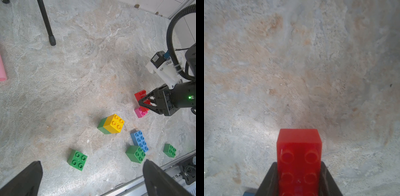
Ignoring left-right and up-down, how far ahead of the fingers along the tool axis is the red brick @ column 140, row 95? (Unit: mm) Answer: 281 millimetres along the approach axis.
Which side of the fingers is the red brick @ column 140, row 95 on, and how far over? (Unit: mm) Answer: That's 162 millimetres to the right.
